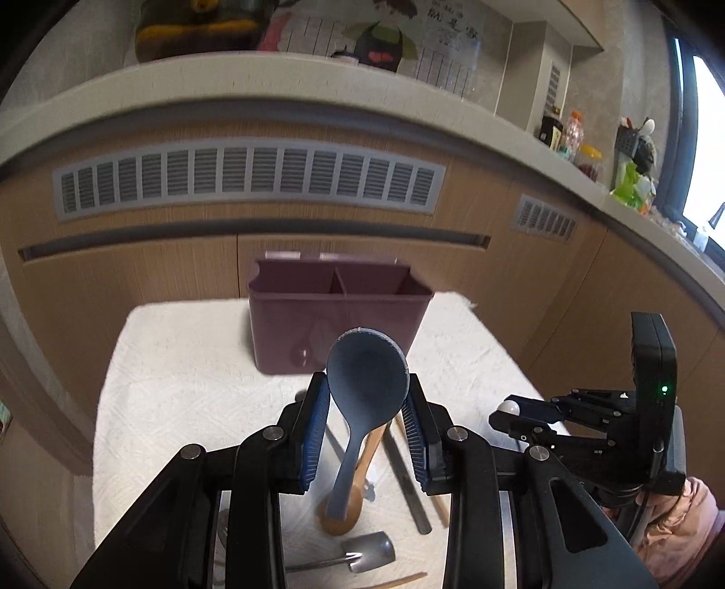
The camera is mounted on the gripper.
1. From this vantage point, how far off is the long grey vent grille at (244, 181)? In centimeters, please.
29.5 centimeters.
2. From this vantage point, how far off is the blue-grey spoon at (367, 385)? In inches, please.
4.4 inches.
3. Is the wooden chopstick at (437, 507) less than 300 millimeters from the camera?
Yes.
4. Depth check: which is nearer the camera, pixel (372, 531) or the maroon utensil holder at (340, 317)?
Pixel (372, 531).
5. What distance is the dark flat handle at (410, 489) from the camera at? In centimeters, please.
21.1 centimeters.
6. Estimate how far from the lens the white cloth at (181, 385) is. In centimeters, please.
24.3 centimeters.
